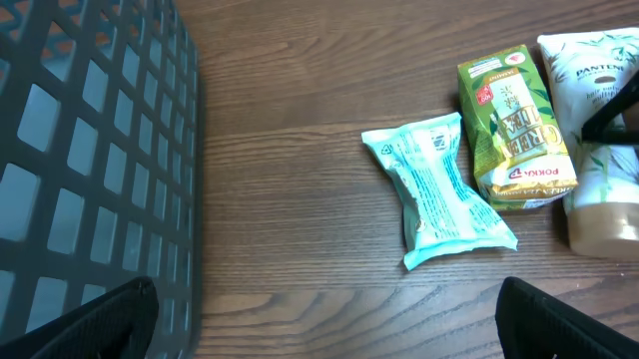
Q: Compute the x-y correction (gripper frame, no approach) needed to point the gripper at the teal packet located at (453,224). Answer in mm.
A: Go 98 millimeters to the right and 62 millimeters down.
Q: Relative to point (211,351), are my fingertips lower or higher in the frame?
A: In the frame, the fingertips appear higher than point (211,351).
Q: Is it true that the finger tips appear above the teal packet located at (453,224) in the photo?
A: No.
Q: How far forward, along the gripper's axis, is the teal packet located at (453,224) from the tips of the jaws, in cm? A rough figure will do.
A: 13 centimeters in the pointing direction.
